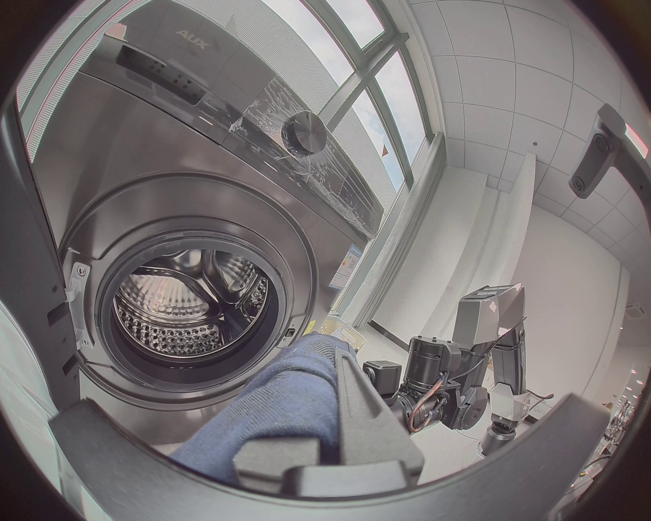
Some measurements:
If you measured from the camera, would the spot at pixel (173, 278) or the spot at pixel (400, 206) be closer? Return JSON.

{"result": "spot at pixel (173, 278)"}

Could you estimate how far the spot at pixel (409, 328) is from the camera in cm? Return JSON.

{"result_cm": 211.5}

Which one is more distant from the lens: the spot at pixel (250, 133) or the spot at pixel (395, 234)? Return JSON.

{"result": "spot at pixel (395, 234)"}

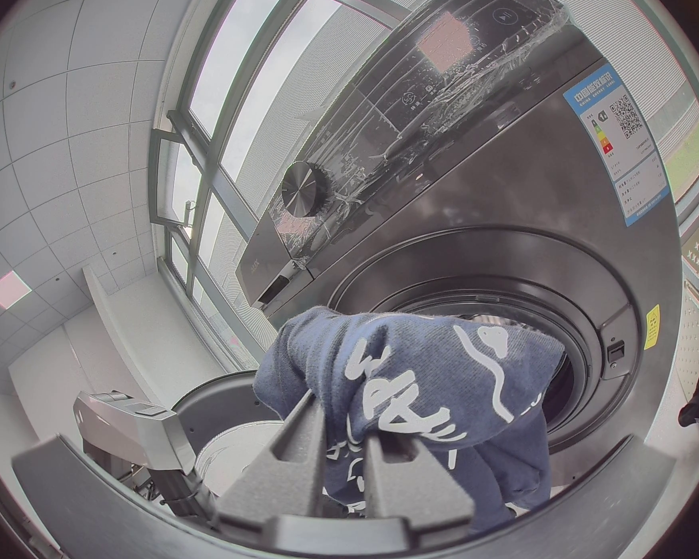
If you measured from the camera, would the spot at pixel (168, 193) or the spot at pixel (319, 207) be closer? Return JSON.

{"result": "spot at pixel (319, 207)"}

Could you estimate how far the spot at pixel (258, 328) is from the camera in cm? Return JSON.

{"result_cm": 224.6}

Which one is more distant from the lens: the spot at pixel (283, 159) or the spot at pixel (280, 366)? Return JSON.

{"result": "spot at pixel (283, 159)"}

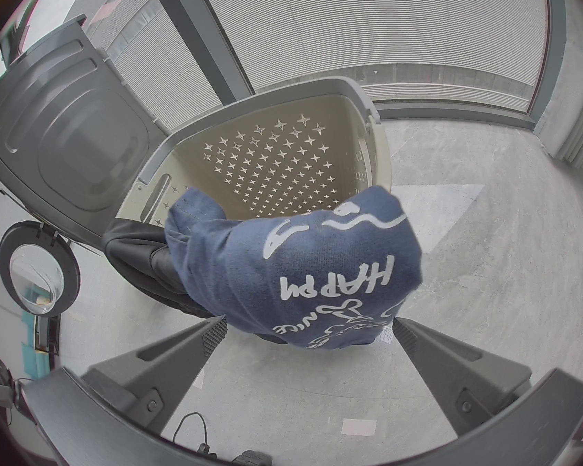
If you measured from the camera, would the spot at pixel (311, 299) or the spot at pixel (322, 134) be closer? Return JSON.

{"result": "spot at pixel (311, 299)"}

Could you estimate how far the spot at pixel (419, 319) is from the camera in cm? Return JSON.

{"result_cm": 30.9}

Which one is more distant from the lens: the spot at pixel (335, 113) or the spot at pixel (401, 101)? Return JSON.

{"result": "spot at pixel (401, 101)"}

